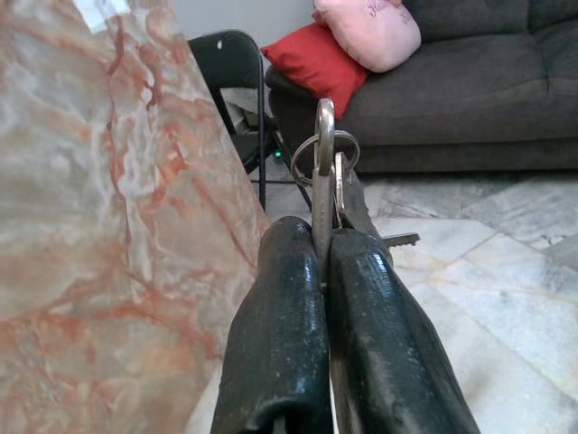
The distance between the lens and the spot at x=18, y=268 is 17.7 inches.
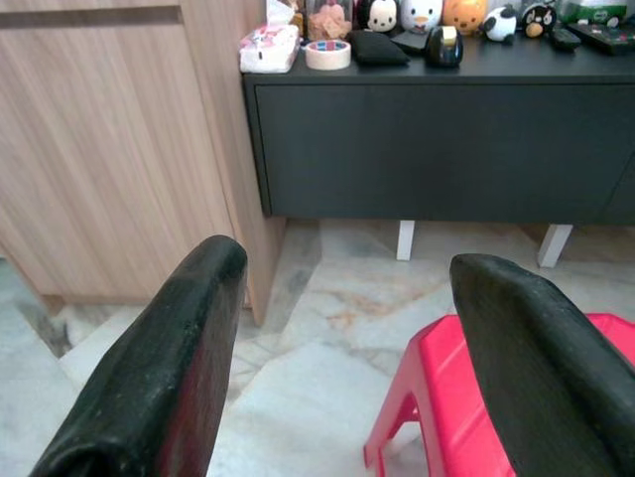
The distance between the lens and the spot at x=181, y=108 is 25.5 inches.
